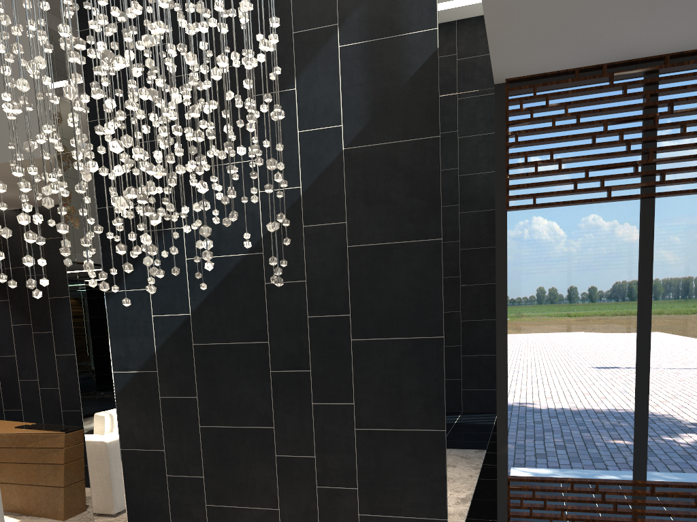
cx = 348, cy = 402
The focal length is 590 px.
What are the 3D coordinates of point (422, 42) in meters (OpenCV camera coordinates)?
(0.41, -1.98, 3.23)

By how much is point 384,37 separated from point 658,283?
202 cm

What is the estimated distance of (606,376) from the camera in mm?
3203

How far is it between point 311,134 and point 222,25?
40.5 inches

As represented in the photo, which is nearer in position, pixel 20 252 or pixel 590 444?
pixel 590 444

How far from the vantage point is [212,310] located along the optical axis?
12.6ft

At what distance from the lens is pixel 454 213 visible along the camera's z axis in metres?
3.31

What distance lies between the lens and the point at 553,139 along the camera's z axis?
3008 mm

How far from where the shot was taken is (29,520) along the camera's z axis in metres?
5.01

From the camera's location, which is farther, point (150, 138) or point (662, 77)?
point (150, 138)

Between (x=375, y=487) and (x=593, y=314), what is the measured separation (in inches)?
63.9

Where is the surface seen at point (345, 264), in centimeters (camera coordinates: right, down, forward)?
(-2, -83, 354)

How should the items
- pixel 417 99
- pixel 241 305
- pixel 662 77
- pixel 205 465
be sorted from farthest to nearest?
1. pixel 205 465
2. pixel 241 305
3. pixel 417 99
4. pixel 662 77

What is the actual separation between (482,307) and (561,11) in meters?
1.43

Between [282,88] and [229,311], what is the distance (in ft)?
4.51

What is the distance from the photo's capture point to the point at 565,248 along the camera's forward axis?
317 cm

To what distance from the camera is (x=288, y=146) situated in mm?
3530

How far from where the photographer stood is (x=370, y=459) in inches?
145

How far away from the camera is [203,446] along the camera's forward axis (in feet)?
13.2

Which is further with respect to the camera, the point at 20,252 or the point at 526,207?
the point at 20,252

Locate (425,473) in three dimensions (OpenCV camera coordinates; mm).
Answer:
(468, 438, 3588)

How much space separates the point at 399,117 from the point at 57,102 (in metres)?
1.76

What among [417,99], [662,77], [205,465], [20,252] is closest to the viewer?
[662,77]
